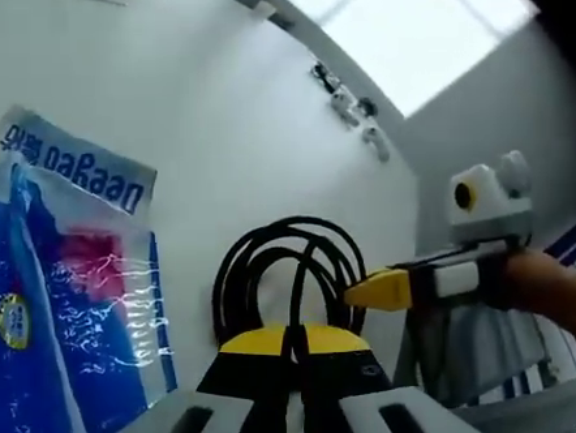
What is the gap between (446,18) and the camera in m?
1.509

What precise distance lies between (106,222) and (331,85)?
1036mm

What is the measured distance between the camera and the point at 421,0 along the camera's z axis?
5.066 feet

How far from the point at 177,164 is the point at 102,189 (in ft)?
0.260

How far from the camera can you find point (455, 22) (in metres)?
1.486

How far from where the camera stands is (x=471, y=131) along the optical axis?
5.595 ft

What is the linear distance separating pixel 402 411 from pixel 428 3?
2570 mm

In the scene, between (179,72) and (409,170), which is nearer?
(179,72)

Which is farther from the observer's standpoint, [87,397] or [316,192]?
[316,192]

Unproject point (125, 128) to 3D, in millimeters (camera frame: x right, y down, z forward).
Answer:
(-116, -62, 166)

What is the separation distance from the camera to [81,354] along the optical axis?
0.067m

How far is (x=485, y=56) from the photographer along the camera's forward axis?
1461mm

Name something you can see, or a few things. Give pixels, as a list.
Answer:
- blue pouch (25, 305)
- coiled black cable (286, 273)

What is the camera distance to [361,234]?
14.34 inches

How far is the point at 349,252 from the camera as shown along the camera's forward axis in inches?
12.12

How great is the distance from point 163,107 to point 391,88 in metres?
2.148

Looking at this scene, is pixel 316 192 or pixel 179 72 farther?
pixel 316 192

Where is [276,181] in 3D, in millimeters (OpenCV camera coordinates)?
(-11, -35, 277)
